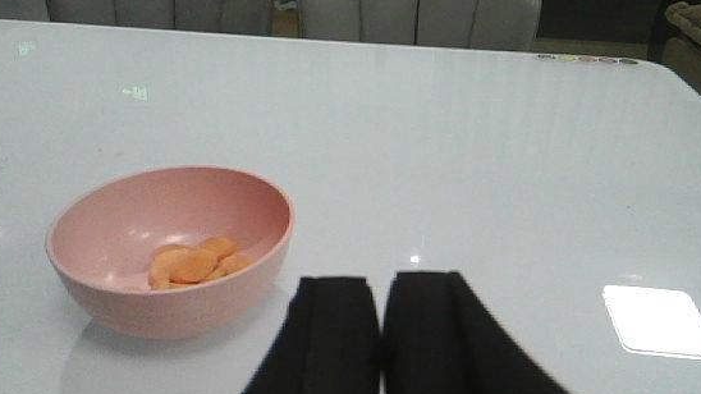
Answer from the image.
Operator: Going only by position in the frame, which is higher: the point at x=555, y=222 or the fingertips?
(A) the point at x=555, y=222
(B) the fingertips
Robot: A
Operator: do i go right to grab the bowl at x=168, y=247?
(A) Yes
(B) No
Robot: B
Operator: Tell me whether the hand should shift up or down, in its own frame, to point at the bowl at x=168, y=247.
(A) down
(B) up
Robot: A
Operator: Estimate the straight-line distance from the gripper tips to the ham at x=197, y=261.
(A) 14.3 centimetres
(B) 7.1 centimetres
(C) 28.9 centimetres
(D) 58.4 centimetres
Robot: C
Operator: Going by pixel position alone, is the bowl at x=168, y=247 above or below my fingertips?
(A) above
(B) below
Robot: A
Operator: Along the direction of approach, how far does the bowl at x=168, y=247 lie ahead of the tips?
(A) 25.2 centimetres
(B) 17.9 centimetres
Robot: A
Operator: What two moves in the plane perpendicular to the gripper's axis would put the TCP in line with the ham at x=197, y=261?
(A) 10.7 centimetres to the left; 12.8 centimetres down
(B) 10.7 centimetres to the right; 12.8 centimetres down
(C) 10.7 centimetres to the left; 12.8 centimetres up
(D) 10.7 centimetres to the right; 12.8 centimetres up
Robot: A
